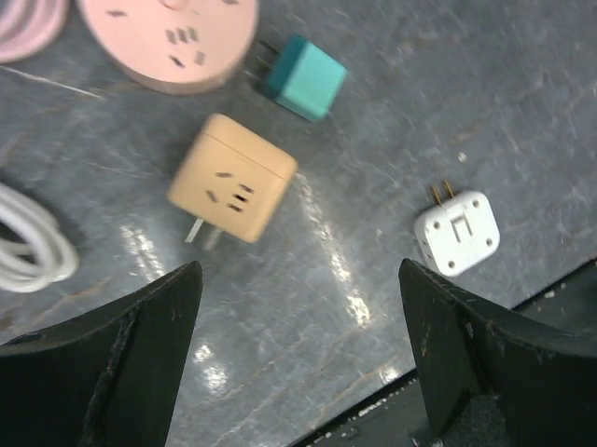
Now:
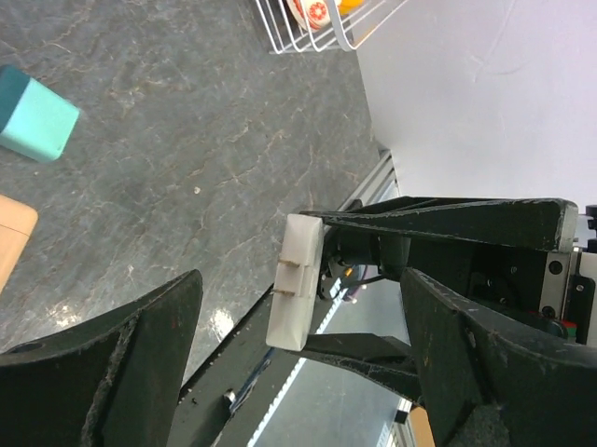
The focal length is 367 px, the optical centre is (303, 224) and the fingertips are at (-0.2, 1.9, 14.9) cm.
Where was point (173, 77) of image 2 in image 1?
[448, 27]
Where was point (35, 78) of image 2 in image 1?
[314, 44]
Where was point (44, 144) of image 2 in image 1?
[313, 103]
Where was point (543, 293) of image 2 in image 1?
out of view
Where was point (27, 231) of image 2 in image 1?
[287, 178]
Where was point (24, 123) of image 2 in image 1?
[299, 84]
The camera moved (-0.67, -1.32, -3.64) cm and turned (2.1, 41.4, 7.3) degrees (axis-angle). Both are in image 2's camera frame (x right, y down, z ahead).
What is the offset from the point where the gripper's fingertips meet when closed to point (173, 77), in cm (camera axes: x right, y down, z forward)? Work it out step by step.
Match in image 1: (448, 27)
Lens distortion: small
With the camera's turn undone = (448, 27) rotated by (-2.1, -41.4, -7.3) degrees = (145, 43)
Disparity in y = 43 − 77 = -34 px
Pixels from centre = 43 − 224 = -181 px
Depth = (focal length × move down − pixels from centre × move ahead) ÷ disparity = (367 × (-1.32) − (-181) × (-3.64)) ÷ (-34) = (-484.44 − 658.84) ÷ (-34) = -1143.28 ÷ (-34) = 33.6 cm
Right of the camera ≈ -12.1 cm
Down from the camera ≈ -13.6 cm
From the fingertips = (right, down, depth) − fingertips = (-12.1, -13.6, 33.6) − (-0.2, 1.9, 14.9) = (-11.9, -15.5, 18.7) cm
Between the fingers? no
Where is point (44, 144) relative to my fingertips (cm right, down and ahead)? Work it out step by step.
Match in image 1: (313, 103)
Lens distortion: small
With the camera's turn undone = (313, 103) rotated by (-2.1, -41.4, -7.3) degrees = (-23, 103)
Disparity in x = -23 − 44 = -67 px
Pixels from centre = -23 − 303 = -326 px
Depth = (focal length × move right − pixels from centre × move ahead) ÷ disparity = (367 × (-0.67) − (-326) × (-3.64)) ÷ (-67) = (-245.89 − 1186.64) ÷ (-67) = -1432.53 ÷ (-67) = 21.4 cm
Right of the camera ≈ -15.3 cm
Down from the camera ≈ -4.8 cm
From the fingertips = (right, down, depth) − fingertips = (-15.3, -4.8, 21.4) − (-0.2, 1.9, 14.9) = (-15.1, -6.7, 6.5) cm
Between the fingers? no
